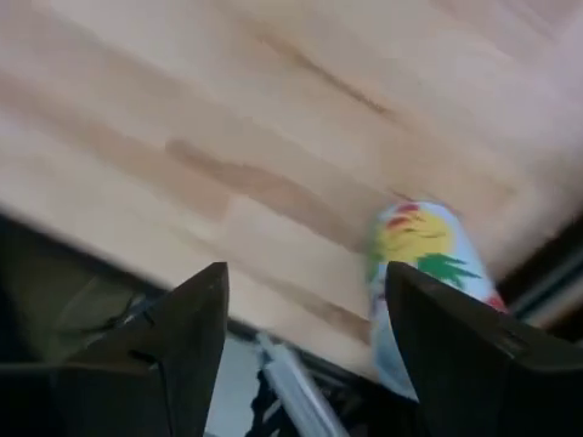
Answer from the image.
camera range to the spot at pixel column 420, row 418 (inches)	11.2
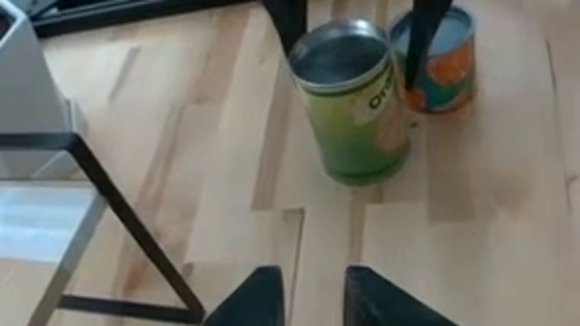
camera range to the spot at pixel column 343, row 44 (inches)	16.8
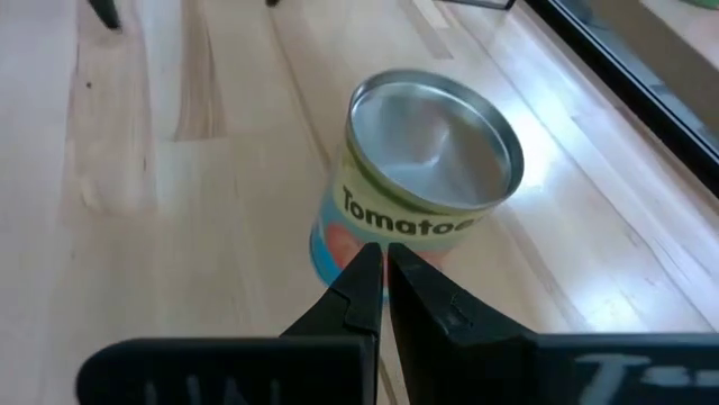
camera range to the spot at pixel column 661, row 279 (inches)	10.0
